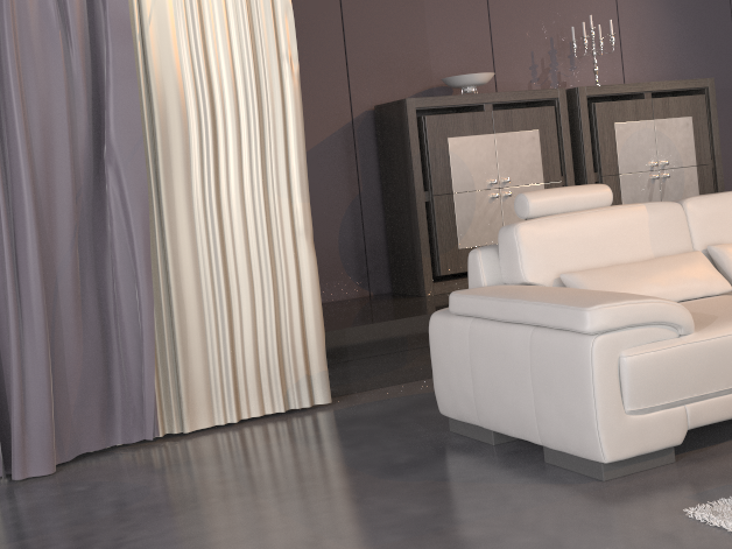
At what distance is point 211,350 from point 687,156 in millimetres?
3548

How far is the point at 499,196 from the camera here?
5.80 metres

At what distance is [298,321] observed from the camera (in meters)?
4.44

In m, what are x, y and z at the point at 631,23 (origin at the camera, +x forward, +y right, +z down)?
(6.74, 1.73, -1.63)

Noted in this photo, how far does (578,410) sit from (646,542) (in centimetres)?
57

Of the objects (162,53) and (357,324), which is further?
(357,324)

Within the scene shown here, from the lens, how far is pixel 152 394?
3.96 m

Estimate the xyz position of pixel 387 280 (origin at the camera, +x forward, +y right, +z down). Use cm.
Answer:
(596, 12, 3)

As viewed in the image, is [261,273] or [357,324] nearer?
[261,273]

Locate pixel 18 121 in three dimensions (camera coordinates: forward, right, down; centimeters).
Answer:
(368, -127, -56)

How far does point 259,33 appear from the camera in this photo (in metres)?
4.32

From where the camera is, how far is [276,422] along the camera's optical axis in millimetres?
4320

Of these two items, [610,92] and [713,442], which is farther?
[610,92]

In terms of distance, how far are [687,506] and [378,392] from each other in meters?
2.02

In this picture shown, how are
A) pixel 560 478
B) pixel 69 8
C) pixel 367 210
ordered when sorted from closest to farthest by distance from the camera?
pixel 560 478 → pixel 69 8 → pixel 367 210

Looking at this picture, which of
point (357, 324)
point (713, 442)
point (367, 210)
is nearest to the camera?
point (713, 442)

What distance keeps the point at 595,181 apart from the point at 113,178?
10.6ft

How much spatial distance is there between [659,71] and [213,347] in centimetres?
400

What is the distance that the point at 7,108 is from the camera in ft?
12.1

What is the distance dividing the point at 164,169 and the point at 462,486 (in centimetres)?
178

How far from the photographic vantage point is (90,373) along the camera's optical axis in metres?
3.95

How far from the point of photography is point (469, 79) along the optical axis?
19.0ft

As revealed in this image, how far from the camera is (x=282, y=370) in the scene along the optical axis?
14.5 ft
